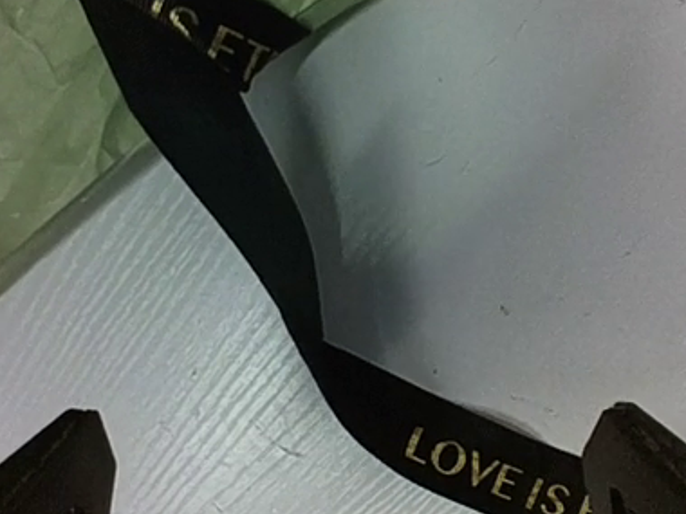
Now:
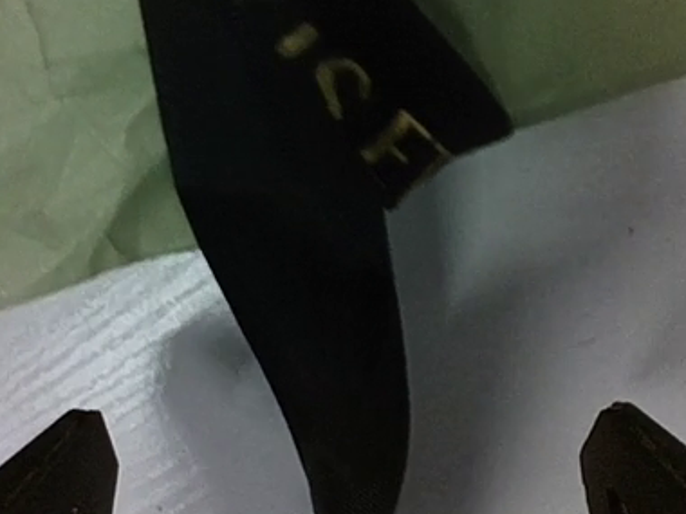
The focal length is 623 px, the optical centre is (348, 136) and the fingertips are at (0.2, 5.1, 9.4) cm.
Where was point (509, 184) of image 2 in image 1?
[348, 74]
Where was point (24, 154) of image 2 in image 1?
[51, 120]
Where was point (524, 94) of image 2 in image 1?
[294, 5]
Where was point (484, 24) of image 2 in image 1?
out of view
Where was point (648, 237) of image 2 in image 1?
[454, 81]
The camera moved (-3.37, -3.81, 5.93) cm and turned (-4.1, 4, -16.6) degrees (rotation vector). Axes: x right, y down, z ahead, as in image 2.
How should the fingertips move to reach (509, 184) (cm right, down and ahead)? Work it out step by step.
Match in image 1: (348, 74)
Lens distortion: small
Corrected for the turn = (348, 74) rotated by (4.1, -4, 16.6) degrees = (329, 25)
Disparity in x = 329 - 509 = -180 px
Pixels from centre = 329 - 348 = -19 px
Depth = (focal length * move right - pixels from centre * move ahead) / disparity = (623 * (-3.37) - (-19) * 5.93) / (-180) = (-2099.51 - (-112.67)) / (-180) = -1986.84 / (-180) = 11.0 cm
Right of the camera = (x - centre x) * depth / focal length = (509 - 348) * 11.0 / 623 = 2.8 cm
Down from the camera = (y - centre y) * depth / focal length = (184 - 136) * 11.0 / 623 = 0.8 cm
From the fingertips = (right, down, depth) - fingertips = (2.8, 0.8, 11.0) - (0.2, 5.1, 9.4) = (2.6, -4.3, 1.6) cm
Is that point where the fingertips would close? no
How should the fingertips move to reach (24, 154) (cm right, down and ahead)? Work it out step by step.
Match in image 1: (51, 120)
Lens distortion: too large to triangulate
Depth by eye ~ 7.5 cm
Right of the camera ~ -4.3 cm
Down from the camera ~ 0.2 cm
From the fingertips = (right, down, depth) - fingertips = (-4.3, 0.2, 7.5) - (0.2, 5.1, 9.4) = (-4.5, -4.9, -1.9) cm
Is that point where the fingertips would close? no
